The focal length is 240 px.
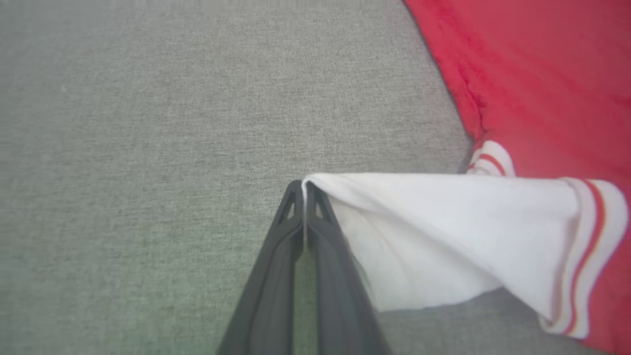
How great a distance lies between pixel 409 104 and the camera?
14.5 centimetres

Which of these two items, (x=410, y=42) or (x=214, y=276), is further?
(x=410, y=42)

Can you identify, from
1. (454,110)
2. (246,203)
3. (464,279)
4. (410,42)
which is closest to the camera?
(464,279)

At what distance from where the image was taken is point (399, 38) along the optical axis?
0.574ft

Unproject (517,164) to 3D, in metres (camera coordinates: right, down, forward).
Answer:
(0.103, -0.002, 0.120)

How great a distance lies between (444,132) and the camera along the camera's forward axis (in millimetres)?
136

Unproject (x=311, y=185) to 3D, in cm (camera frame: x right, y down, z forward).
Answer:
(-0.1, 0.7, 9.7)

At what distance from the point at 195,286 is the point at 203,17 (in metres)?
0.196

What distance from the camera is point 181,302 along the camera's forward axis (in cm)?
9.9

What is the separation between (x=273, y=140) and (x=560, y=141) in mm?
159

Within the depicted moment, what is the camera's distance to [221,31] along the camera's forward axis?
17.8 centimetres

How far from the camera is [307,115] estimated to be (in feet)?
0.457

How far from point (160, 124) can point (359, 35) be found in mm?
147

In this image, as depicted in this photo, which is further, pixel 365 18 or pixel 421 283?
pixel 365 18

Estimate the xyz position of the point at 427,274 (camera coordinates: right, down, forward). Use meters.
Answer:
(0.045, 0.043, 0.097)

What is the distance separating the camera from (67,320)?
0.094 metres

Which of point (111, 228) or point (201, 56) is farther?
point (201, 56)

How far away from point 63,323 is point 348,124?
0.527 feet

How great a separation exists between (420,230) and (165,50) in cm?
19.8

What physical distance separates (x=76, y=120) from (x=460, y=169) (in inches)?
8.76

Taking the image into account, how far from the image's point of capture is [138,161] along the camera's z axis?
125 mm

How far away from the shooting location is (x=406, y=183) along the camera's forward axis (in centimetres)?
9.8

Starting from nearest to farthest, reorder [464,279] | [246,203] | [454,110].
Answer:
[464,279] → [246,203] → [454,110]
